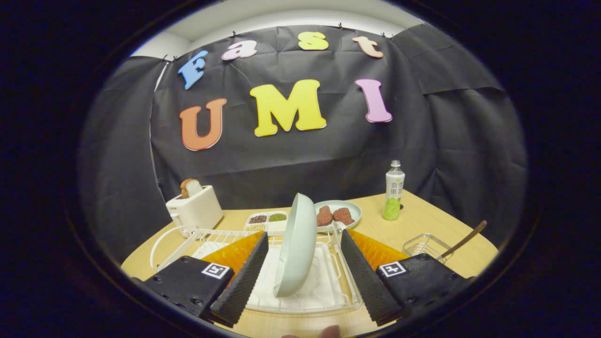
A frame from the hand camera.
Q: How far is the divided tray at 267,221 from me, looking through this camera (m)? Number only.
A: 0.522
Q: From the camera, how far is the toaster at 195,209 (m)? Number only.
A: 0.396
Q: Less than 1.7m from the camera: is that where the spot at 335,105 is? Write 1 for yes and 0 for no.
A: 1
